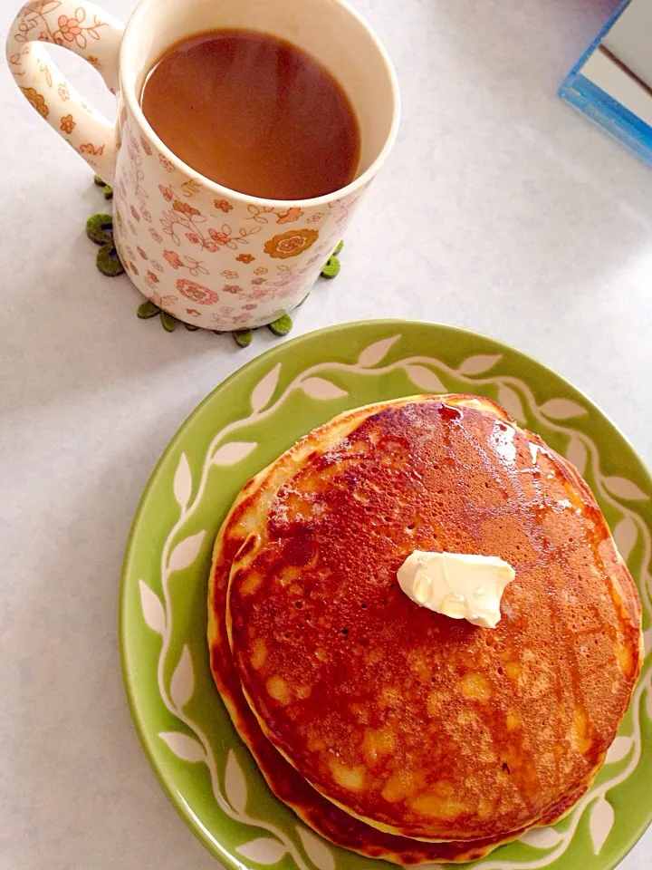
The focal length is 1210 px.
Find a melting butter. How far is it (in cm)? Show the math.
Location: (457, 584)
Endpoints: (397, 572), (502, 594)
Apparent span = sqrt((502 - 397)**2 + (594 - 572)**2) = 107 px
True span ~ 3.1 cm
Distance from the camera = focal length * true span / apparent span = 1210 * 3.1 / 107 = 35.1 cm
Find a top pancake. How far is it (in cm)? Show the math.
Location: (408, 661)
Endpoints: (343, 418), (521, 827)
Apparent span = sqrt((521 - 343)**2 + (827 - 418)**2) = 446 px
True span ~ 13.2 cm
Distance from the camera = focal length * true span / apparent span = 1210 * 13.2 / 446 = 35.8 cm
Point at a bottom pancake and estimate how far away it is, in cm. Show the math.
Location: (273, 758)
Endpoints: (219, 533), (400, 863)
Apparent span = sqrt((400 - 219)**2 + (863 - 533)**2) = 376 px
True span ~ 11.4 cm
Distance from the camera = focal length * true span / apparent span = 1210 * 11.4 / 376 = 36.7 cm
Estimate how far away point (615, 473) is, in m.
0.417
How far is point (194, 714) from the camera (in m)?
0.365
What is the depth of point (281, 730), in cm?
35.1
